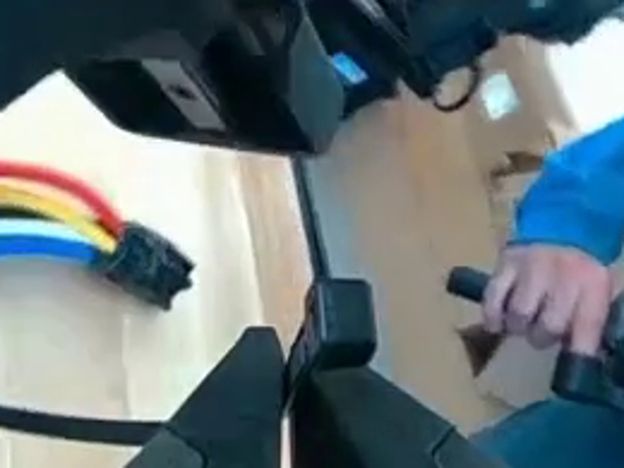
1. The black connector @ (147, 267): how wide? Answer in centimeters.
2.2
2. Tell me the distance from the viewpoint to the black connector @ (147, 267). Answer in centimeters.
25.0
